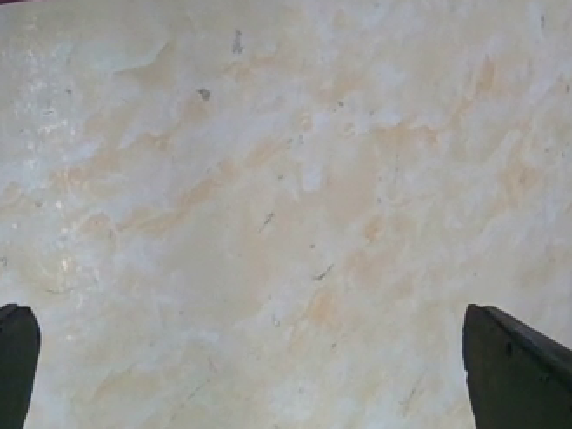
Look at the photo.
| viewer distance to the spot at pixel <72, 344> | 291 mm |
| distance to the spot at pixel <362, 0> minus distance to the spot at pixel <94, 113> | 75 mm |
| distance from the spot at pixel <451, 278> to the spot at pixel <233, 98> | 201 mm |
| depth to the spot at pixel <492, 6> | 411 mm |
